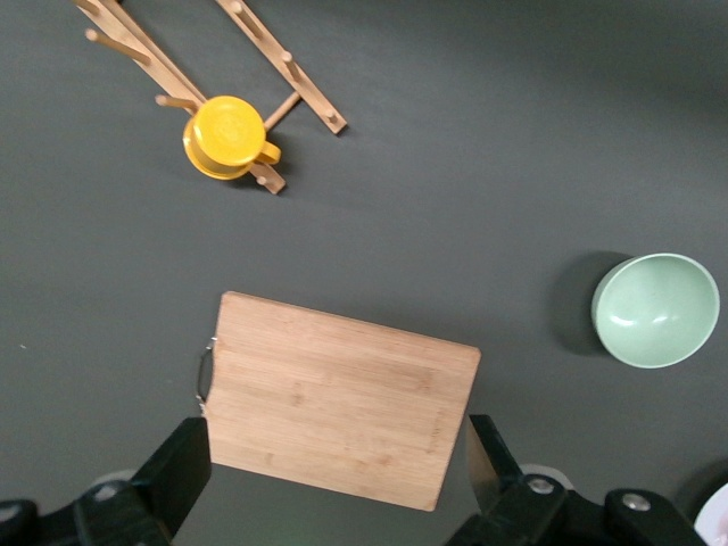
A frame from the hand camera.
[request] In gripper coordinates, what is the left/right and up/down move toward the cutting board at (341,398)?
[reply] 2.3 cm to the left, 12.9 cm down
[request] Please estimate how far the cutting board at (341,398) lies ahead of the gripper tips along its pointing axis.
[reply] 39.5 cm
